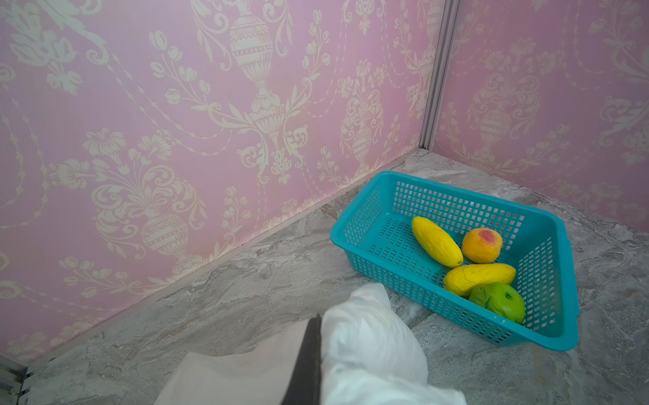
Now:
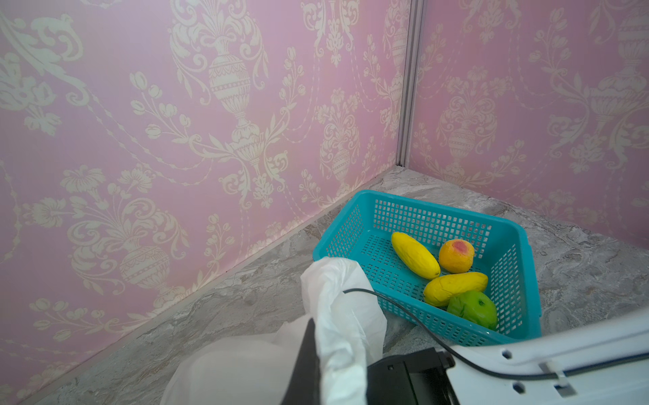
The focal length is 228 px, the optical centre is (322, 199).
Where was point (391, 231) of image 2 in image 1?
[412, 215]
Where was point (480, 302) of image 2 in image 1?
[507, 295]
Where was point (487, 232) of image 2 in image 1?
[518, 222]
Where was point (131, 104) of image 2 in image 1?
[151, 66]
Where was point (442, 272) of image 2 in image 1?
[465, 262]
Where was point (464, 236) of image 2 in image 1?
[492, 225]
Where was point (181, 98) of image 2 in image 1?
[201, 62]
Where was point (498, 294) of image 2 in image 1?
[526, 289]
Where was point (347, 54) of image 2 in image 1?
[377, 21]
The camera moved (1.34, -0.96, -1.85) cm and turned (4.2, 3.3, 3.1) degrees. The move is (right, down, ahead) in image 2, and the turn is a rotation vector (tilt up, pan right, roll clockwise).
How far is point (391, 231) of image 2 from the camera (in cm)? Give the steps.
Match in image 1: (412, 215)
Lens distortion: small
Corrected for the turn = (412, 215) rotated by (-4.2, -3.3, -3.1) degrees = (399, 227)
Parallax in x = 399 - 391 = 8 px, too small to triangulate
Depth ≈ 62.9 cm
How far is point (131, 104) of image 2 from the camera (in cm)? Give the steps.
Match in image 1: (151, 66)
Lens distortion: small, but non-square pixels can throw off triangulation
Depth ≈ 38.1 cm
